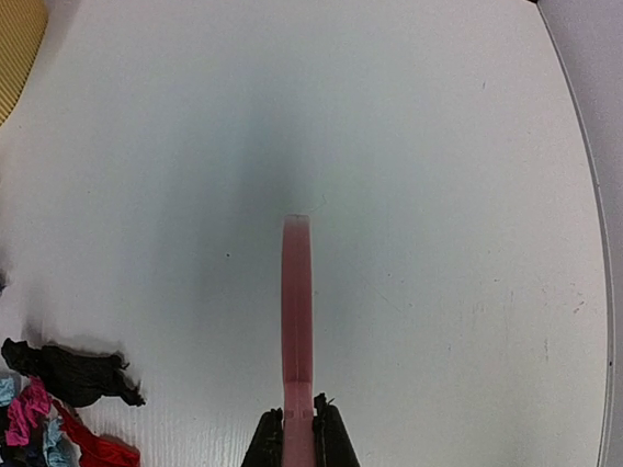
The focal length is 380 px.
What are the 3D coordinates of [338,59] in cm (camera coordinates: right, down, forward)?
(2.5, -15.8, 31.9)

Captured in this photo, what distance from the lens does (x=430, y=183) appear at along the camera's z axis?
298mm

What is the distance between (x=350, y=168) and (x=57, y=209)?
0.234 m

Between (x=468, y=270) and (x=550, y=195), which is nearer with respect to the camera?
(x=468, y=270)

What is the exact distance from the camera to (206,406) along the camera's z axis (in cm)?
23.0

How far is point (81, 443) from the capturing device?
198 millimetres

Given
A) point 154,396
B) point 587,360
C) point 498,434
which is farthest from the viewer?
point 587,360

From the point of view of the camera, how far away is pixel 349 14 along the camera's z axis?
1.110 ft

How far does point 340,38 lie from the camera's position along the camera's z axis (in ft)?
1.072

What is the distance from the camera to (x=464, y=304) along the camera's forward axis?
0.275 m

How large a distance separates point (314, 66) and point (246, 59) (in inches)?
2.38

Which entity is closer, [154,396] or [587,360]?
[154,396]

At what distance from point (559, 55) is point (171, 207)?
498mm

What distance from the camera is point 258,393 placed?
0.238 m

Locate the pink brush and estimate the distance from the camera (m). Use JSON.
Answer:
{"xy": [297, 321], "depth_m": 0.103}

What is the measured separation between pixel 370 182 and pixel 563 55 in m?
0.365

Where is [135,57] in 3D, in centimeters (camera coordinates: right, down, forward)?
(-15.9, -16.1, 29.2)

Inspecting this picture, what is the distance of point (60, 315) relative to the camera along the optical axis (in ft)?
0.751
